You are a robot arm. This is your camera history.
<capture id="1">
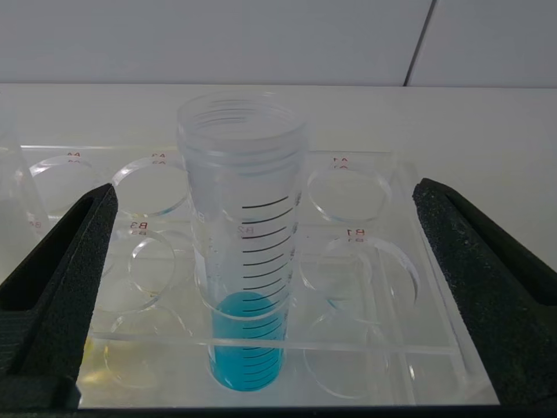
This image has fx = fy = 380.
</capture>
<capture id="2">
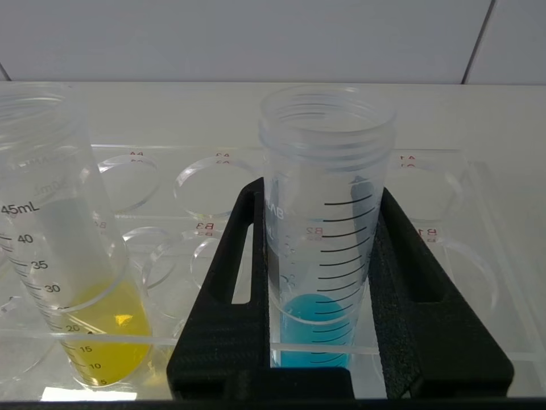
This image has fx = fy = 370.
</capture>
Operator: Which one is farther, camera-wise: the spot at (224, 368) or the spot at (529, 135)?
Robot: the spot at (529, 135)
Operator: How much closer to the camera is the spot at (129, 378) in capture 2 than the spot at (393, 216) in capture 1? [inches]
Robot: 2.9 inches
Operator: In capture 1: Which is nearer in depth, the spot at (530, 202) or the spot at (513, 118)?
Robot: the spot at (530, 202)
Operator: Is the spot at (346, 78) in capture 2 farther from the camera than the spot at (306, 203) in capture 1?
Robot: yep
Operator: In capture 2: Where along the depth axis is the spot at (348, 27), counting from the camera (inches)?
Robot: 11.1 inches
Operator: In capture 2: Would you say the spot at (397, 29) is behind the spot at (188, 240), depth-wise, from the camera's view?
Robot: yep
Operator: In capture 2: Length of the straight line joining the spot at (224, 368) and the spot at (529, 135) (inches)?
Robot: 11.3 inches
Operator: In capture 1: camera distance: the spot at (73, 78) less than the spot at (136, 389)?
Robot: nope
